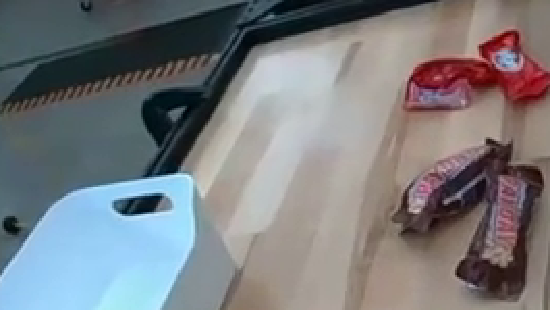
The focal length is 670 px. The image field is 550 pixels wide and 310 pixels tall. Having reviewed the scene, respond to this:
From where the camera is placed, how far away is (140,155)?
9.350 feet

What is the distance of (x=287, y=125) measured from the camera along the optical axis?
0.647 metres

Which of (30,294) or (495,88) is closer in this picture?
(30,294)

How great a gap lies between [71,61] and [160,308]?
3.957m

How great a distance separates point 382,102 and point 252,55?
0.245 m

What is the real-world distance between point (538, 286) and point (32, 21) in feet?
17.357

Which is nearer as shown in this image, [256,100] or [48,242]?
[48,242]

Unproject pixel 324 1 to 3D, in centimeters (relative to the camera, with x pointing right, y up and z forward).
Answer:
(6.2, 17.9, 82.5)

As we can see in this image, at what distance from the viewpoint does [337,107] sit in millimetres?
636

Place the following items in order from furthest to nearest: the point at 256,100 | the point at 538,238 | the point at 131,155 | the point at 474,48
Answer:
the point at 131,155, the point at 256,100, the point at 474,48, the point at 538,238

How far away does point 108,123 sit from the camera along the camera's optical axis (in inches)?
127.76

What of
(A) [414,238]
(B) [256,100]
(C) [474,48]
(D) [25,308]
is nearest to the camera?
(A) [414,238]

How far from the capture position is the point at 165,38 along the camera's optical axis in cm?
378.5

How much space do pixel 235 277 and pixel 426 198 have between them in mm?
159

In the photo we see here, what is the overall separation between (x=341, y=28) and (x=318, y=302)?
39.6 centimetres

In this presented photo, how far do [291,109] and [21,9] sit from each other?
539.9cm

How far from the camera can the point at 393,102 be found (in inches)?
23.53

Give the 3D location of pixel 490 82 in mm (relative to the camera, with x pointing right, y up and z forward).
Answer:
(178, 60, 549)

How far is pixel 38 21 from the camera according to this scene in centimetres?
516.2

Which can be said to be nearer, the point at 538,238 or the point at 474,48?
the point at 538,238

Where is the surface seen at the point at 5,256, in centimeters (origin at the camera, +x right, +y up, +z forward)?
(-103.3, -40.0, 269.2)

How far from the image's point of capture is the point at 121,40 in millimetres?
4094

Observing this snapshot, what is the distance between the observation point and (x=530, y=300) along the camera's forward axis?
1.209 feet
